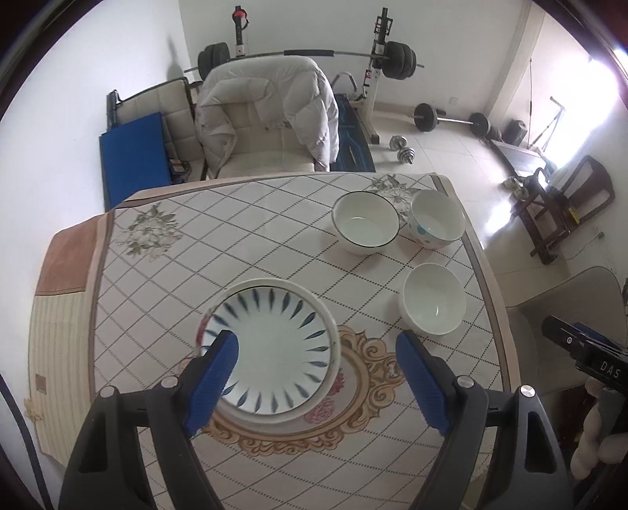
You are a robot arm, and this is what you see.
- What's the distance between pixel (323, 235) and the bench at (164, 274) (millimeters)? Answer in a sentence.
- The actual distance between pixel (323, 235) and the bench at (164, 274) is close to 307 millimeters.
- What's the distance between pixel (496, 164) and pixel (432, 84) (millimeters)? Answer in a sentence.
- The actual distance between pixel (496, 164) and pixel (432, 84) is close to 1015 millimeters.
- What's the distance between pixel (418, 198) and pixel (338, 382) (millimeters)? Answer in a sentence.
- The actual distance between pixel (418, 198) and pixel (338, 382) is close to 351 millimeters.
- What's the distance between pixel (253, 124) and pixel (318, 285) (millimeters)? Answer in a sentence.
- The actual distance between pixel (253, 124) and pixel (318, 285) is close to 805 millimeters.
- which one is more distant pixel (432, 84) or the bench at (164, 274)
Answer in a sentence.
- Checking pixel (432, 84) against the bench at (164, 274), the farther from the camera turns out to be pixel (432, 84).
- Guess how far pixel (323, 235) is from the lens. Give it in millimeters. Answer in a sentence.
- Looking through the camera, pixel (323, 235) is about 432 millimeters away.
- Of pixel (496, 164) and pixel (318, 285), which is a longer way from the camera? Answer in a sentence.
- Between pixel (496, 164) and pixel (318, 285), the one lying at greater depth is pixel (496, 164).
- What distance separates pixel (253, 124) from the camera (millimeters)? Answer in a sentence.
- The picture puts pixel (253, 124) at a depth of 840 millimeters.
